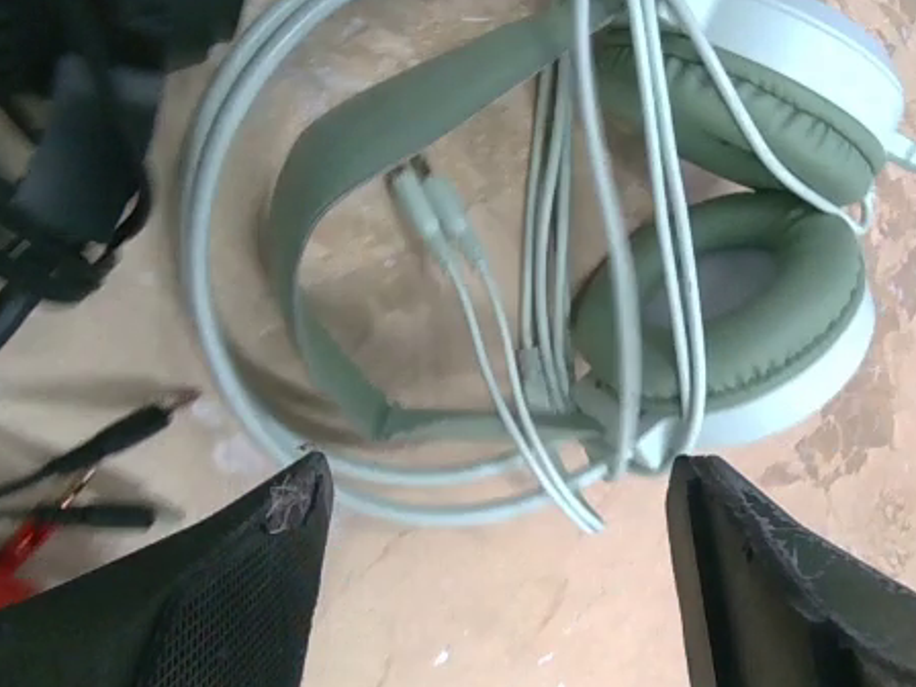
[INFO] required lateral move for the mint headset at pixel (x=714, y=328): right
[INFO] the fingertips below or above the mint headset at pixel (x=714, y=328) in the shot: below
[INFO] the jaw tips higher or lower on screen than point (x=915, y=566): higher
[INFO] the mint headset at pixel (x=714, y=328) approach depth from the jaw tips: 0.10 metres
